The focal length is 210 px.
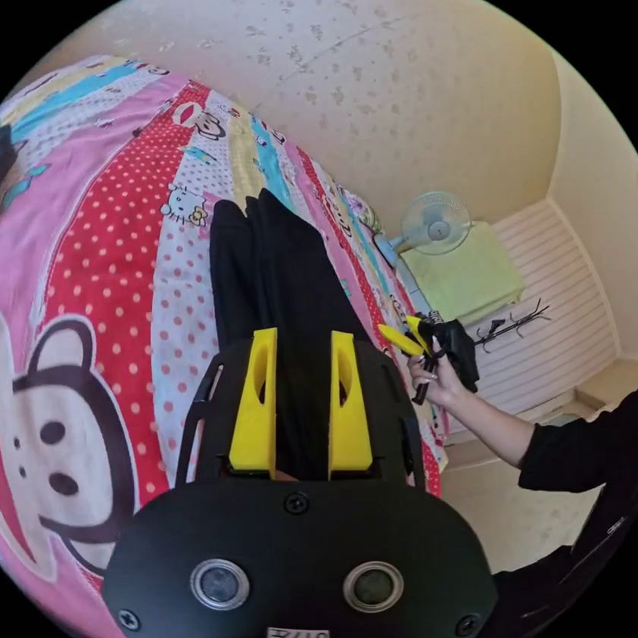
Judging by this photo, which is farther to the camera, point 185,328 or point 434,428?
point 434,428

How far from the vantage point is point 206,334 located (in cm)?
18.4

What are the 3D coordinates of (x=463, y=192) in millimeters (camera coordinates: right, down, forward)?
(1221, -1082, 1406)

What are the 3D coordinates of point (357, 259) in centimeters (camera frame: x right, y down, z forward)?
(13.7, -21.1, 73.9)

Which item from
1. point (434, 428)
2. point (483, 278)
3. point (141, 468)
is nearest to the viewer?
point (141, 468)

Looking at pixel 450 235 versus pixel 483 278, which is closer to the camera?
pixel 450 235

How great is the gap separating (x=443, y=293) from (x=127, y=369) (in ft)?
7.329

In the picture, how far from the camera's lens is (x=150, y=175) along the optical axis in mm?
189

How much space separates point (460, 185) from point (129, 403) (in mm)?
2101

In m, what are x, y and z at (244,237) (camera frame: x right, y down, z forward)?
(-0.089, -0.100, 0.241)

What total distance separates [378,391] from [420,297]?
84.16 inches

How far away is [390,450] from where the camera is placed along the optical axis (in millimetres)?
63

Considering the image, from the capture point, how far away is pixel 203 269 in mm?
210

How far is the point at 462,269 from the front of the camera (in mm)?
1810

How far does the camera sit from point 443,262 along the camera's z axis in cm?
189.9

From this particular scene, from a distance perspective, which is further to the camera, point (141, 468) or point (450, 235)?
point (450, 235)

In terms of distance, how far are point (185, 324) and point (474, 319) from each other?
232.3 centimetres

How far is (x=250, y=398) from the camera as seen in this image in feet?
0.254

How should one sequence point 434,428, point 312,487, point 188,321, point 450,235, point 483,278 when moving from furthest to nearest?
1. point 483,278
2. point 450,235
3. point 434,428
4. point 188,321
5. point 312,487

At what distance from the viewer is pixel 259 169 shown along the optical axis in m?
0.460

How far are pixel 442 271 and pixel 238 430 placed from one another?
2.269m

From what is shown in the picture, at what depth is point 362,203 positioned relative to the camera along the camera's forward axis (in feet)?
3.862

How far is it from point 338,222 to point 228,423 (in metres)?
0.838
